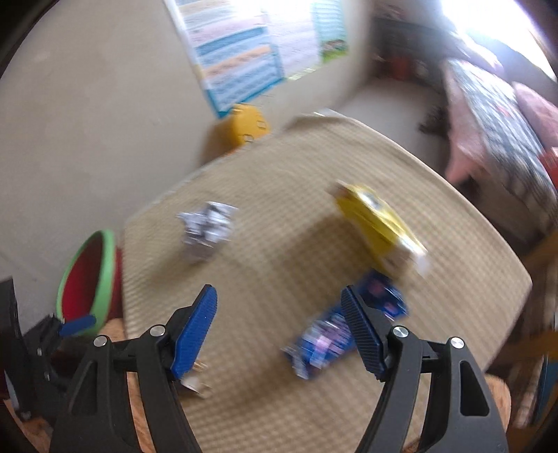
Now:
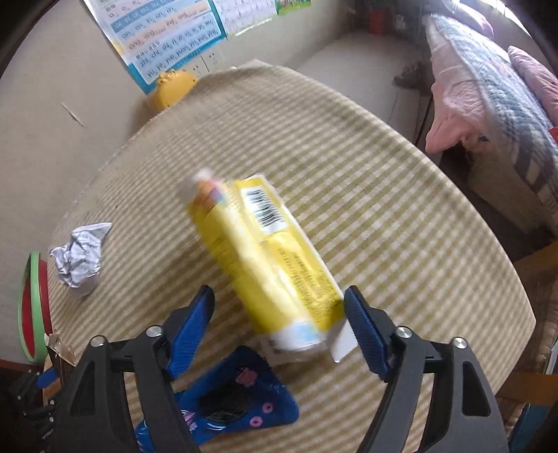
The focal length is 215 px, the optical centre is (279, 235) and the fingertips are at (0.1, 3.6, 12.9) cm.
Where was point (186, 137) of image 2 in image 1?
[298, 159]
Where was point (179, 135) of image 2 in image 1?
[291, 156]
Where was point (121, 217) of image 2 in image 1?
[245, 203]
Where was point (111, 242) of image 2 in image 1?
[235, 219]
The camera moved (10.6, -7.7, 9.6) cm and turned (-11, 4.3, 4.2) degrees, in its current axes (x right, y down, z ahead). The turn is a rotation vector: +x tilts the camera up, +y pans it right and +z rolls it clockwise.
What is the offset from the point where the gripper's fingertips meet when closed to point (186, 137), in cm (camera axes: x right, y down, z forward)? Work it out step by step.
Same point in image 1: (298, 159)
Lens distortion: too large to triangulate
Depth by eye ≈ 21.9 cm
Right of the camera ≈ -11.1 cm
Down from the camera ≈ -11.6 cm
Offset = (right, down, depth) − fingertips = (-11.1, -11.6, 21.9) − (0.1, 3.6, 12.9) = (-11.2, -15.2, 9.0) cm
Would closing now pinch that exact spot? no
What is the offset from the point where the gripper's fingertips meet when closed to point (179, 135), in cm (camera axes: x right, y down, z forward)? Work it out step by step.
Same point in image 1: (291, 156)
Lens distortion: too large to triangulate
Depth by eye ≈ 22.4 cm
Right of the camera ≈ -12.4 cm
Down from the camera ≈ -12.4 cm
Offset = (right, down, depth) − fingertips = (-12.4, -12.4, 22.4) − (0.1, 3.6, 12.9) = (-12.5, -16.0, 9.5) cm
Would closing now pinch that exact spot? no
